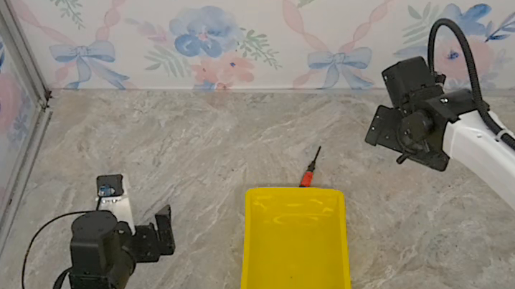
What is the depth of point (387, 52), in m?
1.185
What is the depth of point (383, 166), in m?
1.102
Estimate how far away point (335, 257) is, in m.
0.893
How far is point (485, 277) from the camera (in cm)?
94.7
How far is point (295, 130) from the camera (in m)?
1.160
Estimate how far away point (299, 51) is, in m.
1.180
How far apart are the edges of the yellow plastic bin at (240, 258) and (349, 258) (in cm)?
18.2
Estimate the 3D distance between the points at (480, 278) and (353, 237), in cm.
23.2
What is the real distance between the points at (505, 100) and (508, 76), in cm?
5.9
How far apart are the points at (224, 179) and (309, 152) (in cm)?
18.8
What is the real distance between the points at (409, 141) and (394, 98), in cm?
6.6
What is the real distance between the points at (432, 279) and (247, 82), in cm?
59.2
